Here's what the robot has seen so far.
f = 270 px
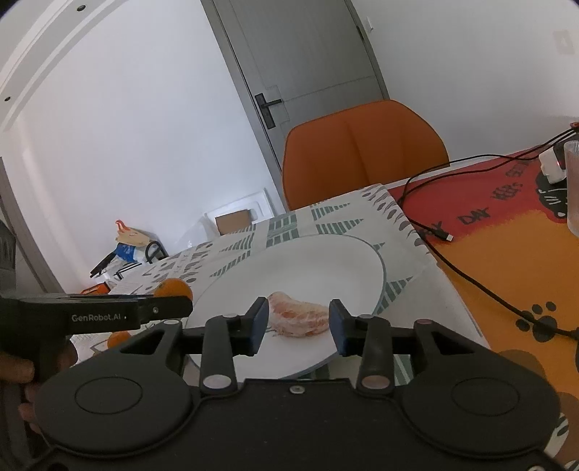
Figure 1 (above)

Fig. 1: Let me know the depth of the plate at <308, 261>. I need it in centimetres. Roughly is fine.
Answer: 31 centimetres.
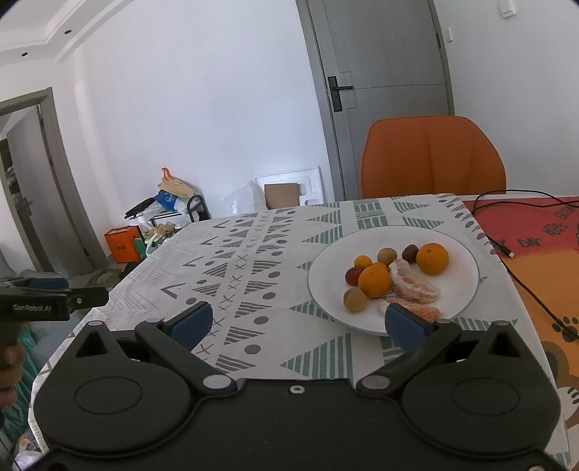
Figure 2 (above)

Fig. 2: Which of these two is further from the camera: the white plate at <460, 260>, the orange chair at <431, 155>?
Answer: The orange chair.
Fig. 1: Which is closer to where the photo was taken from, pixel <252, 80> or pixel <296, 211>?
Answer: Pixel <296, 211>.
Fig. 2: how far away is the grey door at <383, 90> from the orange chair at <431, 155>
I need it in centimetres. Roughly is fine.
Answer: 95 centimetres.
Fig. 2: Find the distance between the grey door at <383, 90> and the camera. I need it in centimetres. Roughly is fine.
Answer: 142 centimetres.
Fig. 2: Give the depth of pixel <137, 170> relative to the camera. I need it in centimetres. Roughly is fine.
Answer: 197 centimetres.
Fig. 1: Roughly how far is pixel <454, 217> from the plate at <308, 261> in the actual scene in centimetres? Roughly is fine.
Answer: 21 centimetres.
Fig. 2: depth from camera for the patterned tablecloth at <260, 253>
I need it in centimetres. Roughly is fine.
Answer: 45 centimetres.
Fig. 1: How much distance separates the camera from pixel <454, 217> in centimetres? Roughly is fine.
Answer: 32 centimetres.
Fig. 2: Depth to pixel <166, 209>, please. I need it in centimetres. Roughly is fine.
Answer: 189 centimetres.
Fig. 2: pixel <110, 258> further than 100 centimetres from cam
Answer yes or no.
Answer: Yes.
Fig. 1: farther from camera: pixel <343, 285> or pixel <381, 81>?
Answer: Pixel <381, 81>.
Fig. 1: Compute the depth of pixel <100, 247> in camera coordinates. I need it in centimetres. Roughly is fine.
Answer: 190 centimetres.
